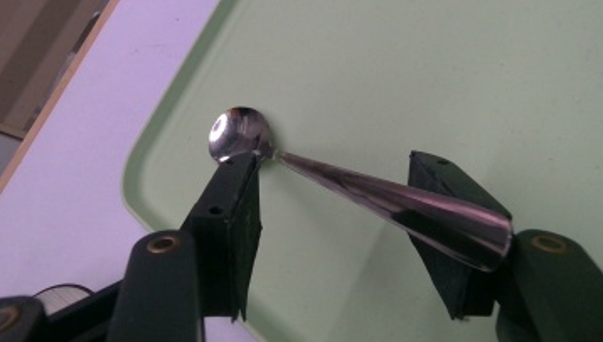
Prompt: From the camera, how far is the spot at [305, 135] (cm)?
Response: about 18.3 cm

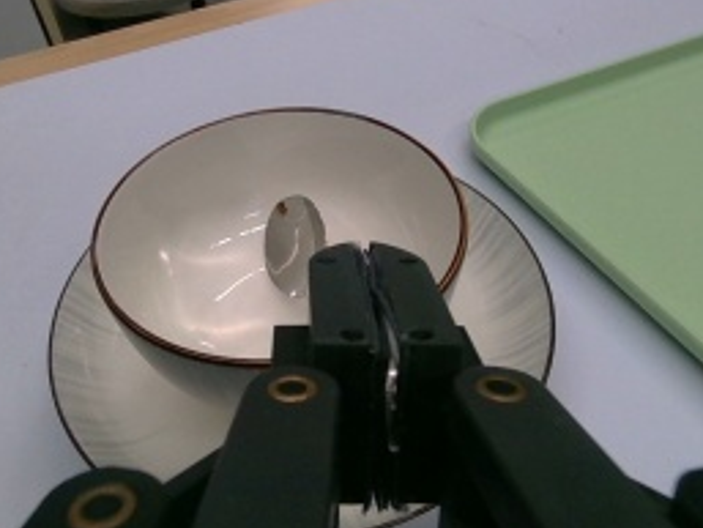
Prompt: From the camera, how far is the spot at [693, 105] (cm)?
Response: about 34.4 cm

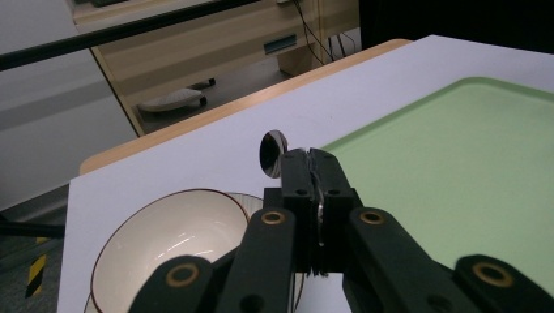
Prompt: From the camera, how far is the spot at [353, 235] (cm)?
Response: about 7.0 cm

